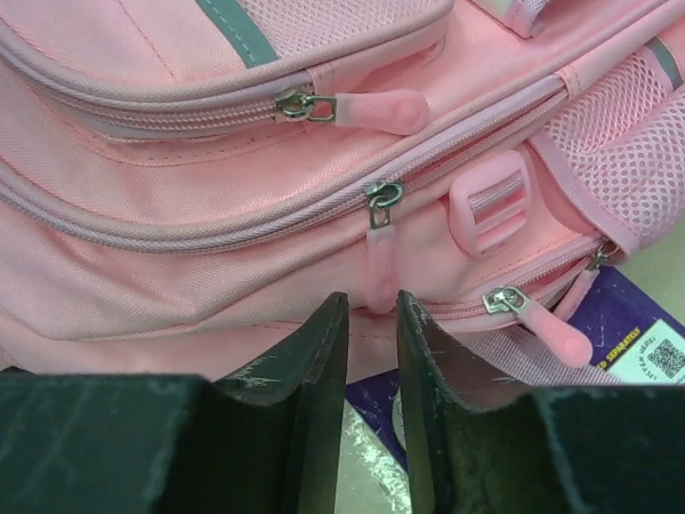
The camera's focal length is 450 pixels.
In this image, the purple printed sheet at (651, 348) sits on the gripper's right.
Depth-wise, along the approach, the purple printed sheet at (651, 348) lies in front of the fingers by 0.9 centimeters.
